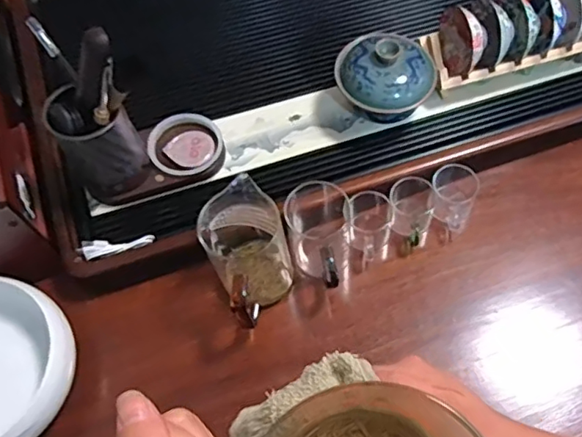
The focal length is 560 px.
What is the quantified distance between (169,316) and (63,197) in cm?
19.2

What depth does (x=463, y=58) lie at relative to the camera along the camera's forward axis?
72.6cm

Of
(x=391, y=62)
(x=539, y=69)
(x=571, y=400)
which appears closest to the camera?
(x=571, y=400)

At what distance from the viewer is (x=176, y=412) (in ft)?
0.808

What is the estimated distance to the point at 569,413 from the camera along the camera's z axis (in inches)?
22.09

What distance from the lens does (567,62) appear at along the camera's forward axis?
2.472 ft

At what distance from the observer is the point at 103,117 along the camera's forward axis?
587 mm

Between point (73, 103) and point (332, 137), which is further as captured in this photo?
point (332, 137)

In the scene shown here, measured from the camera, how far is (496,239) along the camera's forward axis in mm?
675

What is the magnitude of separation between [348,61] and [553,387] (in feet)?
1.466

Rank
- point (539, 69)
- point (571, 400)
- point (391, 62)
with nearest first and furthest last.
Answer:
point (571, 400) < point (391, 62) < point (539, 69)

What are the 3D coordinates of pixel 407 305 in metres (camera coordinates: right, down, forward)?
(0.139, 0.103, 0.634)

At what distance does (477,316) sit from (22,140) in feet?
1.917

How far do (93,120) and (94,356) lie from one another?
0.834 ft

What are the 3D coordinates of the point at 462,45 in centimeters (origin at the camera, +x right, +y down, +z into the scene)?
(22.5, -22.0, 72.4)

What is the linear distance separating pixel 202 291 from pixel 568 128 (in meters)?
0.545

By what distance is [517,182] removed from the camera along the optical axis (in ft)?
2.330

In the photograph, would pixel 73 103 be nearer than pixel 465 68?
Yes

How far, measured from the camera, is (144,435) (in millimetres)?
211

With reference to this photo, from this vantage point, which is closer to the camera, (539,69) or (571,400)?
(571,400)

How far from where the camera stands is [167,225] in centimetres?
67.5

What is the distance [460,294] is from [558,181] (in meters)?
0.223

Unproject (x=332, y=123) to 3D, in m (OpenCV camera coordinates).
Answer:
(0.059, -0.119, 0.730)
